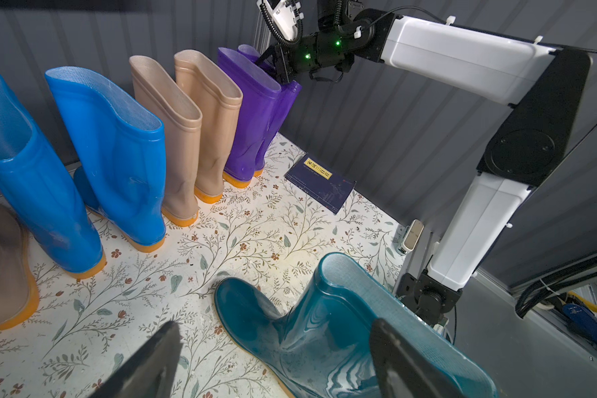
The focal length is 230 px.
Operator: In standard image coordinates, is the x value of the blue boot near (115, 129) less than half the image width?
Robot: yes
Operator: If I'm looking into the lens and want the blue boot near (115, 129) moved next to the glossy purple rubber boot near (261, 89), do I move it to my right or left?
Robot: left
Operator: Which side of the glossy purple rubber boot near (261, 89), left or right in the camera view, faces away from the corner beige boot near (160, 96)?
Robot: right
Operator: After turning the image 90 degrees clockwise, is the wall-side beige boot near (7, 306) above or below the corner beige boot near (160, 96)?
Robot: above
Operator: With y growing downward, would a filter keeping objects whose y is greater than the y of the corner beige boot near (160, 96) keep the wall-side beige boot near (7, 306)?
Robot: yes
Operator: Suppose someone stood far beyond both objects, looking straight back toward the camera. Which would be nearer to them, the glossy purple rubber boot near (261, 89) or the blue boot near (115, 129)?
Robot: the glossy purple rubber boot
